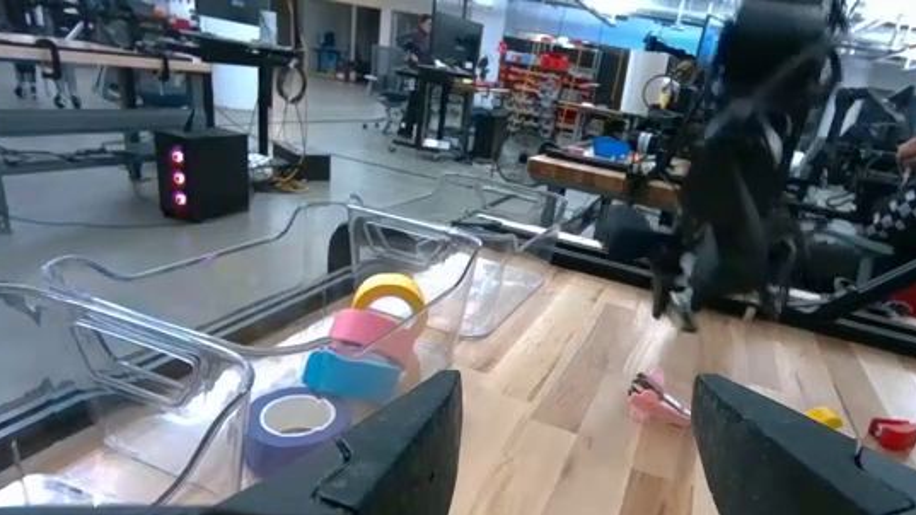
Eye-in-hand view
**The blue tape roll at x=297, y=418 is the target. How far do I shift sideways and vertically to align? Roughly is fine.**
left 15 cm, then down 12 cm

**How far in the gripper's pointing direction does the blue tape roll at x=297, y=418 lie beyond the fingertips? Roughly is fine.**
19 cm

**What about the pink stapler remover, within 70 cm of the jaw tips? True or false?**
true

